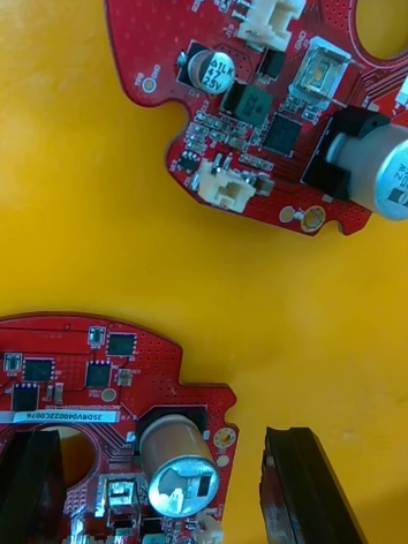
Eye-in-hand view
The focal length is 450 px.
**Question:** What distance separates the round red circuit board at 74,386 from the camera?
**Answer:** It's 105 mm away.

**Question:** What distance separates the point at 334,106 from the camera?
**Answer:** It's 85 mm away.

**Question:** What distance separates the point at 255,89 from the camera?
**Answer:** It's 73 mm away.

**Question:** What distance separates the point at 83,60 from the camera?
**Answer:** It's 77 mm away.

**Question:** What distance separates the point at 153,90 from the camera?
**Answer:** It's 70 mm away.

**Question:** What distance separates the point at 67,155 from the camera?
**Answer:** It's 84 mm away.

